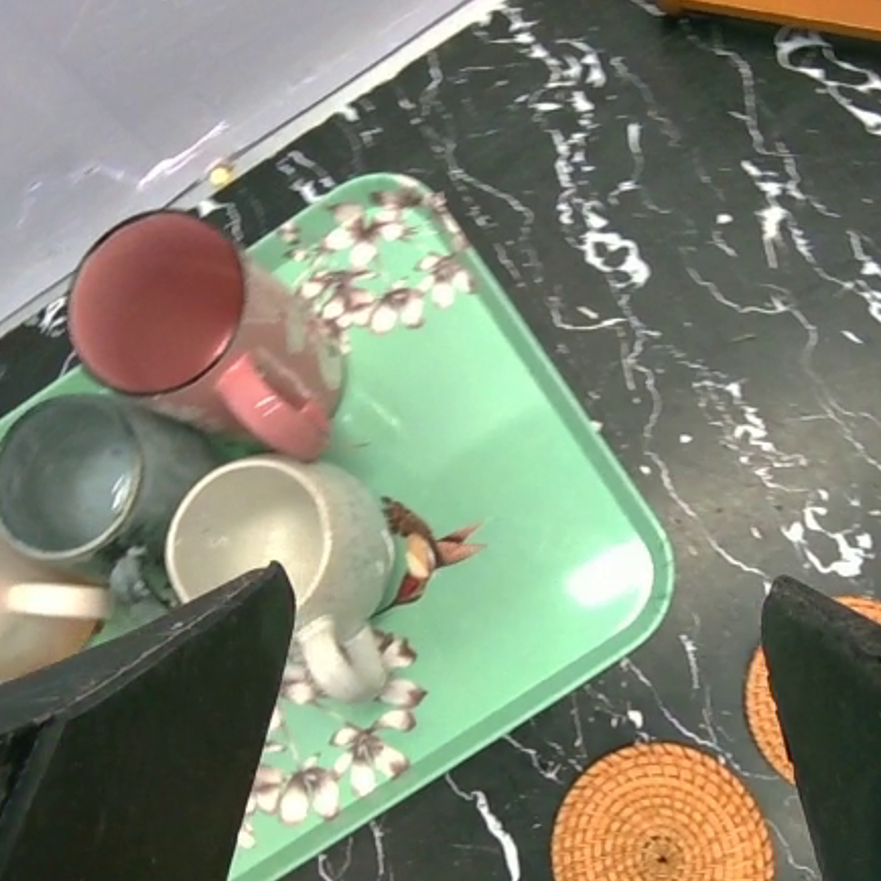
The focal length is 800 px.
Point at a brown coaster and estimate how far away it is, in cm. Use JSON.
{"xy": [660, 843], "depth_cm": 38.9}
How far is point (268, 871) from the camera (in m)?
0.414
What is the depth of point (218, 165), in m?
0.495
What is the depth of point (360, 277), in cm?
46.1
